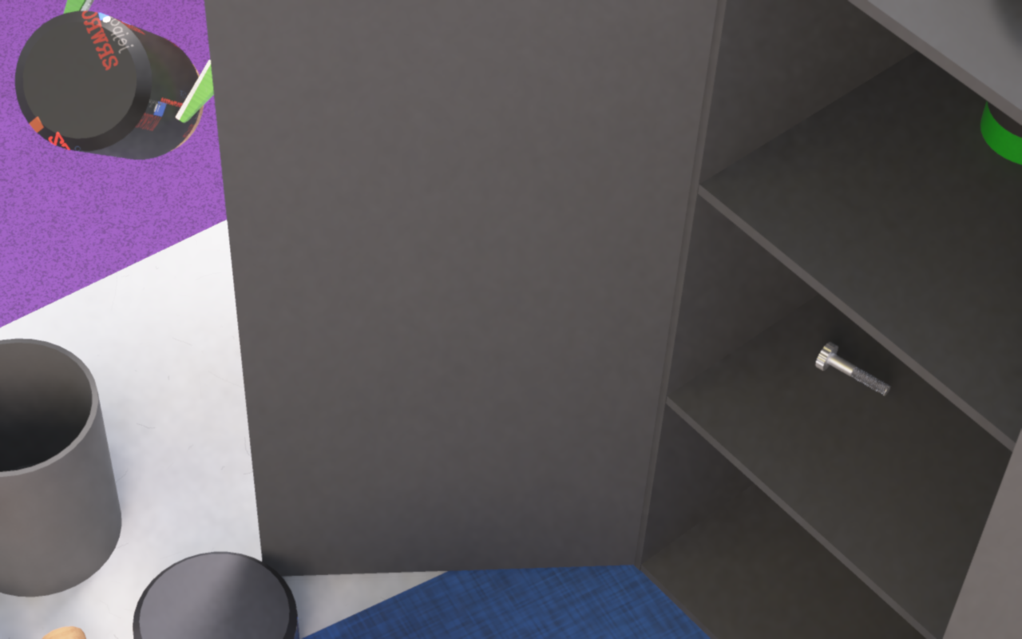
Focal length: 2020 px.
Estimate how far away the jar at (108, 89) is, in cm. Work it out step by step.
Actual size ≈ 6.5 cm
Edges: (88, 152), (130, 24)
Apparent size = √((130 − 88)² + (152 − 24)²) = 135 px
Depth = focal length × actual size / apparent size = 2020 × 6.5 / 135 = 97.3 cm
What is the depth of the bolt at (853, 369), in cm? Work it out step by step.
Actual size ≈ 3.8 cm
Edges: (820, 352), (889, 387)
Apparent size = √((889 − 820)² + (387 − 352)²) = 77 px
Depth = focal length × actual size / apparent size = 2020 × 3.8 / 77 = 99.7 cm
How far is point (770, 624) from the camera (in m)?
1.089
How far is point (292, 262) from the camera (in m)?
0.908
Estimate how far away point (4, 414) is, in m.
1.104
